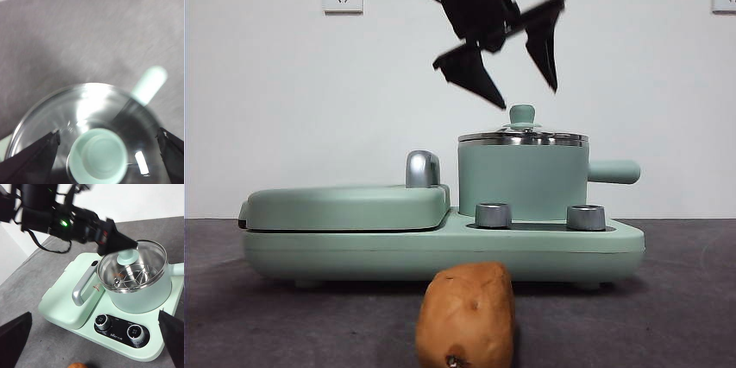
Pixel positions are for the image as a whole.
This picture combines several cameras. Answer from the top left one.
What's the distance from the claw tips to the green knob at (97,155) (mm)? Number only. 24
